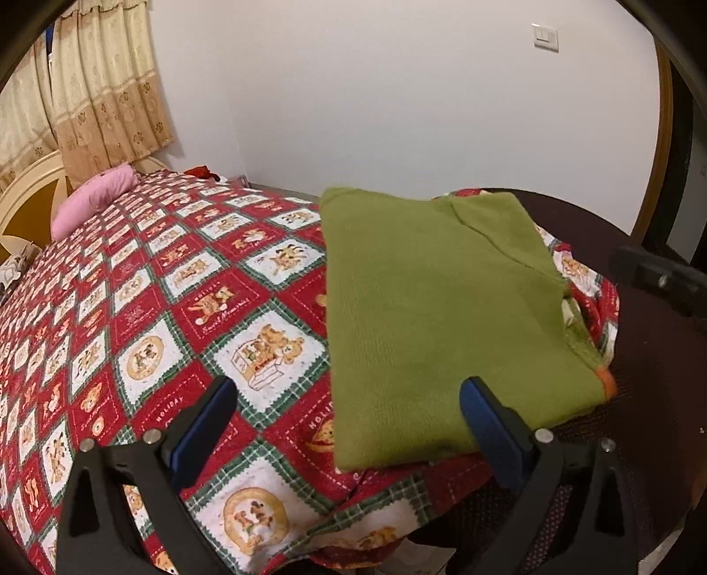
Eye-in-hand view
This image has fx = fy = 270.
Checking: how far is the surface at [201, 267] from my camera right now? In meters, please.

It's roughly 0.319 m from the lens.

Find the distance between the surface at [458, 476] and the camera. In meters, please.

Looks like 0.121 m.

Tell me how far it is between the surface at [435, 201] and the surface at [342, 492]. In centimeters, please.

It's about 29.3 cm.

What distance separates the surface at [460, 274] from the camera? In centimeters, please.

Maybe 18.2 cm.

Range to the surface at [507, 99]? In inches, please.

About 24.2 in from the camera.

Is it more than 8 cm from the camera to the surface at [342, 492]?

yes

